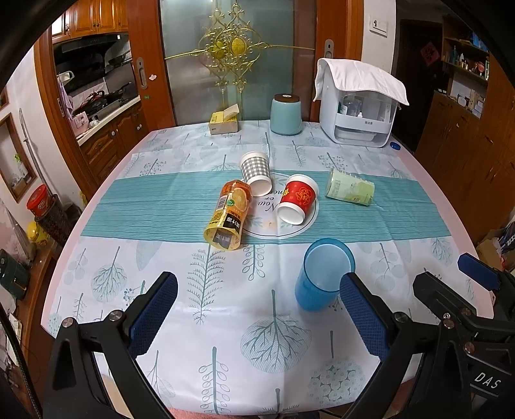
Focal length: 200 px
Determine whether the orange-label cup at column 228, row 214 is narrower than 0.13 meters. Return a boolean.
True

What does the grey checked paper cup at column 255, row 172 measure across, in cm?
Best guess: 6 centimeters.

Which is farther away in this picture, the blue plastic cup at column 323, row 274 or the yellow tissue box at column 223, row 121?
Looks like the yellow tissue box.

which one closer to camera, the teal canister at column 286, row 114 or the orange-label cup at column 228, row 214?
The orange-label cup is closer.

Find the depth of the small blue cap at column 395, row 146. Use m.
0.61 meters, roughly.

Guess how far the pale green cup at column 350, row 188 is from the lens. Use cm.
Maybe 38 centimeters.

